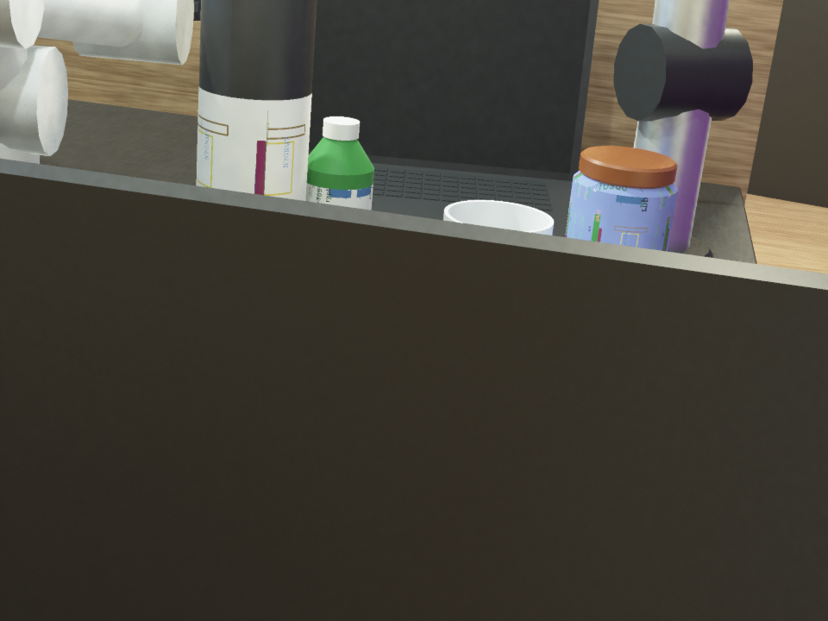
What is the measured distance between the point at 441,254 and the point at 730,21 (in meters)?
1.05

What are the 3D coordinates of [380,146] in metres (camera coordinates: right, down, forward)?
(-0.036, -0.180, 1.356)

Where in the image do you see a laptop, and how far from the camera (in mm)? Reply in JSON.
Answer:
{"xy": [459, 97], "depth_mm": 1342}

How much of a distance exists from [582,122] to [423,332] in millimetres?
905

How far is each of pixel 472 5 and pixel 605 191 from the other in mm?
486

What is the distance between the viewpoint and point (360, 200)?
1026mm

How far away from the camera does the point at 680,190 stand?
104.5 cm

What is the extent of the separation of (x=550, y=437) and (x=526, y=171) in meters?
0.90

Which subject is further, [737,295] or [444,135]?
[444,135]

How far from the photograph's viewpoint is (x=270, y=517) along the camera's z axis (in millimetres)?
528

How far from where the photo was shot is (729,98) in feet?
3.35

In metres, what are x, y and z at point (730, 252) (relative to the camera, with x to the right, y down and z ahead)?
(0.309, -0.057, 1.204)

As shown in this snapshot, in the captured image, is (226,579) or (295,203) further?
(226,579)

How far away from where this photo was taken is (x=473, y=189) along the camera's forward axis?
1.29 m

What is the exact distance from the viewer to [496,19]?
1.32m

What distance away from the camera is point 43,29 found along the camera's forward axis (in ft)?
2.75

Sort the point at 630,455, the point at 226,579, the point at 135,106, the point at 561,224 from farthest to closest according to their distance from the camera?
the point at 135,106
the point at 561,224
the point at 226,579
the point at 630,455

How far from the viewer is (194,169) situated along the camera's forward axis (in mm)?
1317
